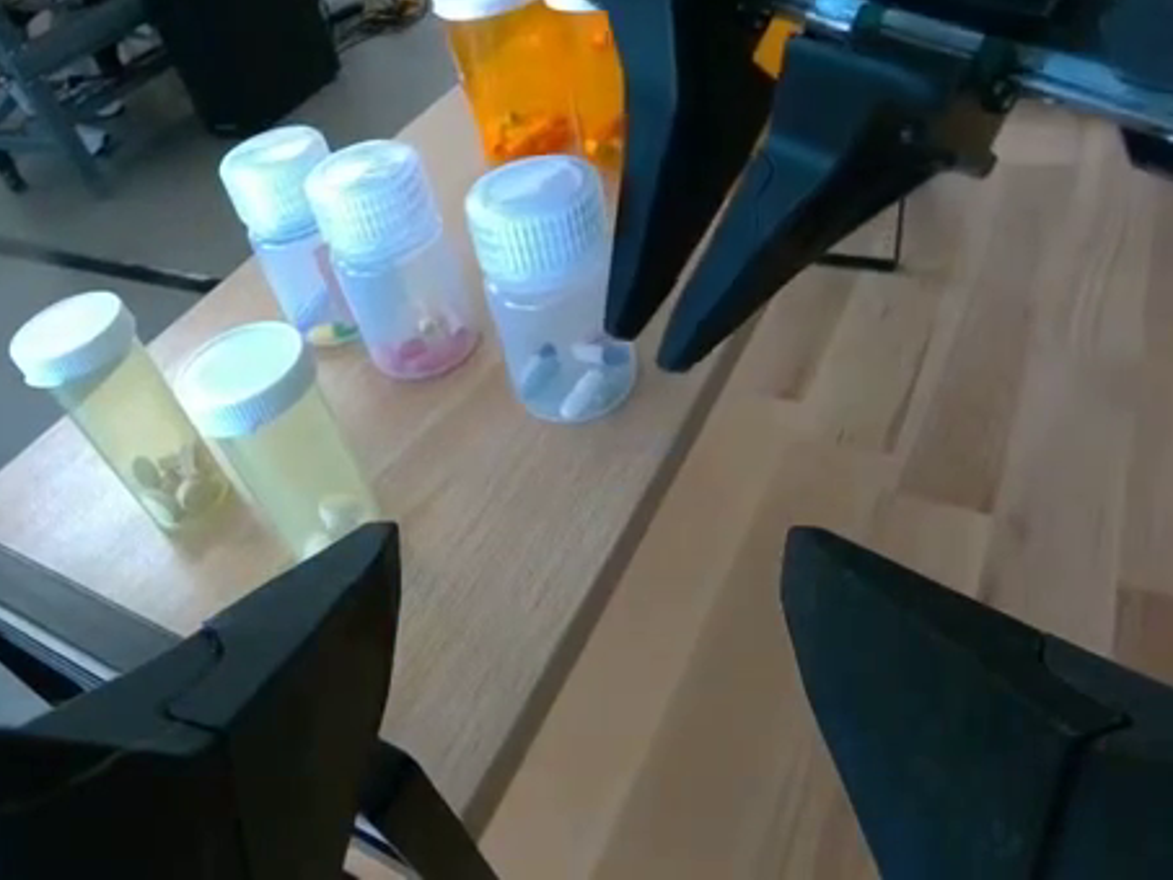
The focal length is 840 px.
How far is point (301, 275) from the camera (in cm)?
25.8
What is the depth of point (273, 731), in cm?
6.4
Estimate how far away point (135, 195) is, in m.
2.94
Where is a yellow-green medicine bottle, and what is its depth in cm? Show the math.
Pixel: (247, 384)
Edges: (230, 466), (326, 410)
Span in pixels = sqrt((326 - 230)^2 + (466 - 410)^2) = 111 px
Real span ≈ 2.2 cm
Depth = focal length * real span / span in pixels = 840 * 2.2 / 111 = 16.6 cm
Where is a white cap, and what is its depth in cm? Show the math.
Pixel: (78, 337)
Edges: (18, 366), (127, 312)
Span in pixels = sqrt((127 - 18)^2 + (366 - 312)^2) = 122 px
Real span ≈ 2.6 cm
Depth = focal length * real span / span in pixels = 840 * 2.6 / 122 = 17.9 cm
